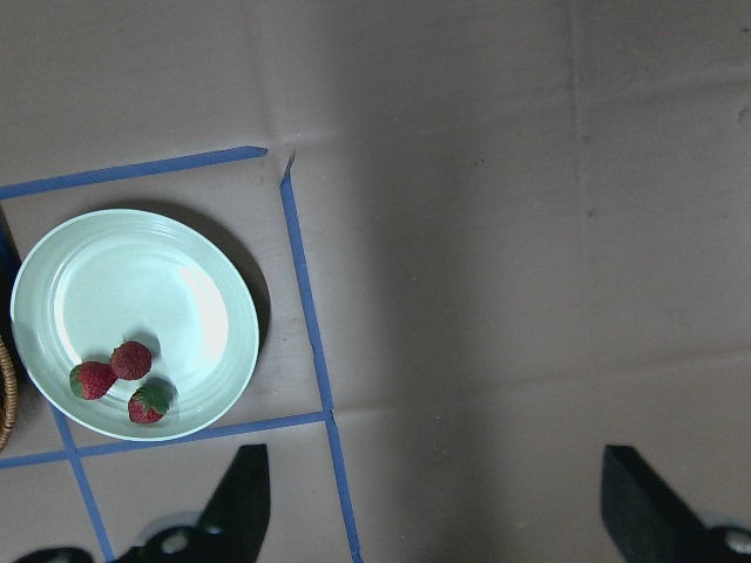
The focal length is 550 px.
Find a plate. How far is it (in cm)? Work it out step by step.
Location: (128, 283)
Endpoints: (28, 254), (240, 395)
Size in pixels = √((240 - 28)² + (395 - 254)²) = 255 px
Actual size ≈ 19.9 cm
Distance = focal length × actual size / size in pixels = 550 × 19.9 / 255 = 42.9 cm
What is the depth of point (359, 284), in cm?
46.5
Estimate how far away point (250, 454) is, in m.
0.13
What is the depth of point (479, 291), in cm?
47.0
